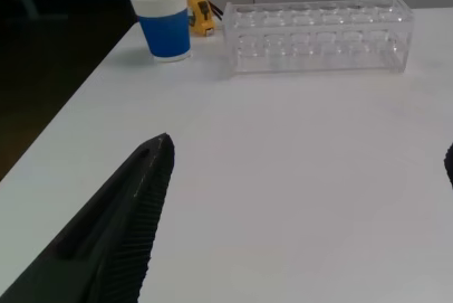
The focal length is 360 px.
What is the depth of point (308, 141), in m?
0.370
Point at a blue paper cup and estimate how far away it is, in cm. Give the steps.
Pixel: (162, 11)
Edge pixels: (141, 23), (186, 21)
Apparent size = √((186 − 141)² + (23 − 21)²) = 45 px
Real size ≈ 6.1 cm
Depth = focal length × real size / apparent size = 360 × 6.1 / 45 = 48.8 cm
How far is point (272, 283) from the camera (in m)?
0.249
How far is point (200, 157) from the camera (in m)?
0.357
